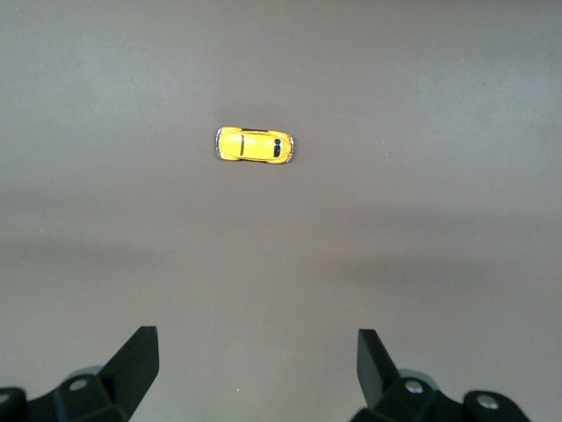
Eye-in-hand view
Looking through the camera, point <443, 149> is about 20.2 inches away.
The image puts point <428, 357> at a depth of 23.2 inches.
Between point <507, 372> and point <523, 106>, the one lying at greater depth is point <507, 372>.
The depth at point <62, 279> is 22.1 inches.
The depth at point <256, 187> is 20.8 inches.
